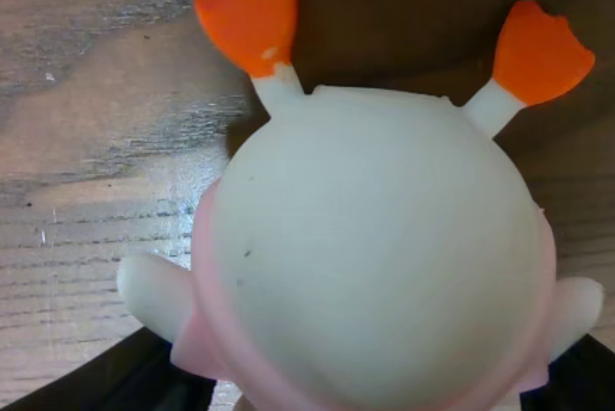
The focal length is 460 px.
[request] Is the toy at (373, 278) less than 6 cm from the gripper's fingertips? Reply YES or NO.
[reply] YES
